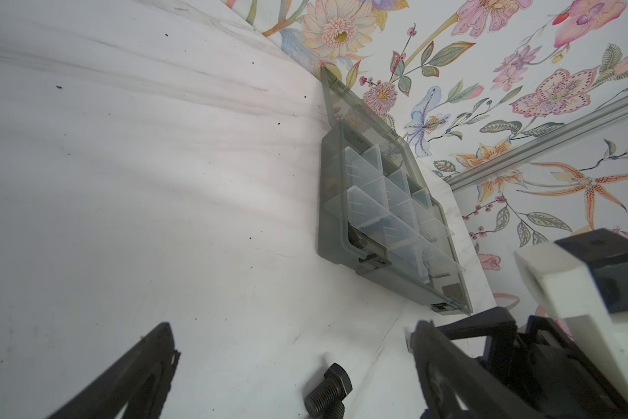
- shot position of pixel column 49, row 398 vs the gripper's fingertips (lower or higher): Lower.
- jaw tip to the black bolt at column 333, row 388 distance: 15 centimeters.
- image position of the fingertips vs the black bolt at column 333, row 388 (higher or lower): Higher.
